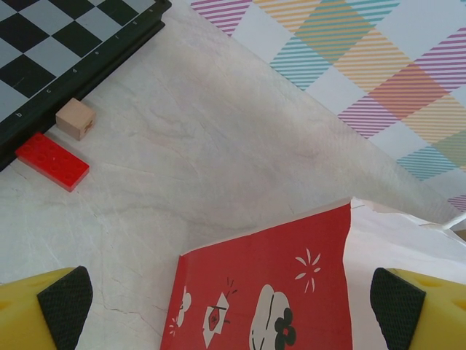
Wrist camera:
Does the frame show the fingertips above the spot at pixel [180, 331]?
yes

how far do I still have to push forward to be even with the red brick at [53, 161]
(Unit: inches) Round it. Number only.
8

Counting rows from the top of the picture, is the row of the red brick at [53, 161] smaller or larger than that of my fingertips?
smaller

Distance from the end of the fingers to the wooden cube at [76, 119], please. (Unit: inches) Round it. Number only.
12

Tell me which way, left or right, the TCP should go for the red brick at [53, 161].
left

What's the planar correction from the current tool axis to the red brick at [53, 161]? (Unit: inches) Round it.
left by 7 / down by 2

